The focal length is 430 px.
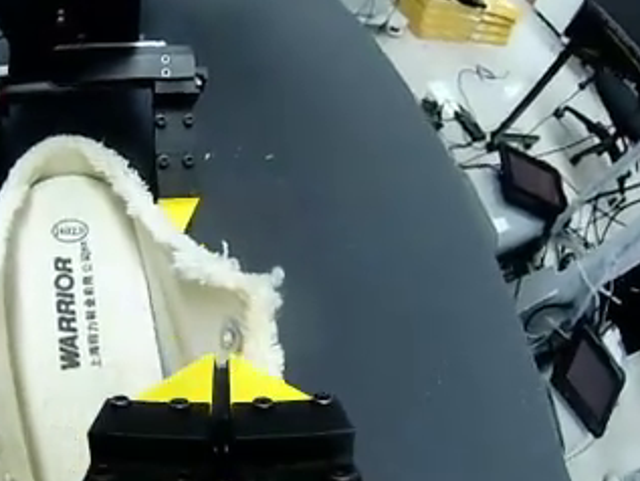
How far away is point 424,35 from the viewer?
1995mm

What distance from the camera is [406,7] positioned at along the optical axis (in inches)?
76.68

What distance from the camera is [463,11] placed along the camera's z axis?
6.445 feet

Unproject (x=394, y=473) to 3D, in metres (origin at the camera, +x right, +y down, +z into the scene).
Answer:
(0.045, 0.123, 0.201)

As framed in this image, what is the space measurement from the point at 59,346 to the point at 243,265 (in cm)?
10.3

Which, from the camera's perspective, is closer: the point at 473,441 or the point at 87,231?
the point at 87,231

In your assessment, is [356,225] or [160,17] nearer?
[356,225]

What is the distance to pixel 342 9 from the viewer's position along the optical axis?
0.393 m

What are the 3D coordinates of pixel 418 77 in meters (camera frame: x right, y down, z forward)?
(0.472, -0.711, 1.798)

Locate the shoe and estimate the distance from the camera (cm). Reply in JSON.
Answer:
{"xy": [81, 336], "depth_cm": 15.3}

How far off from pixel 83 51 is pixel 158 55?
0.122 ft

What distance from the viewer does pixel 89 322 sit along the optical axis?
0.156 m

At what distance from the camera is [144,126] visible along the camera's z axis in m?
0.238

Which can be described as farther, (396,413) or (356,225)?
(356,225)

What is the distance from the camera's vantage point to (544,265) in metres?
1.103

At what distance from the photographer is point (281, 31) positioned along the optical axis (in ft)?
1.096

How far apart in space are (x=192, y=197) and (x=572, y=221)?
4.206 feet

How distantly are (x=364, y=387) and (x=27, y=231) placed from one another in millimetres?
183
